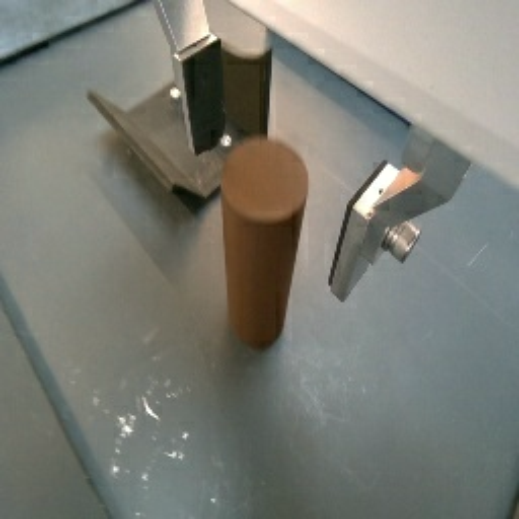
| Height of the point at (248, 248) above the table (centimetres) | 8.4 |
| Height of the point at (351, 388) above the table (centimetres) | 0.0 |
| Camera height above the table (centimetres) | 20.2 |
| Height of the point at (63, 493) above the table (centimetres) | 1.8 |
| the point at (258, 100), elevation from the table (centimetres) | 4.0 |
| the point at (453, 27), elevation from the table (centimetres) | 17.3 |
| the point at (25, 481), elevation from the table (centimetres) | 2.6 |
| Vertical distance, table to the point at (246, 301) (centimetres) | 4.6 |
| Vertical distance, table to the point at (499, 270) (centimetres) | 0.0 |
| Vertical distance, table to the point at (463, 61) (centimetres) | 17.0 |
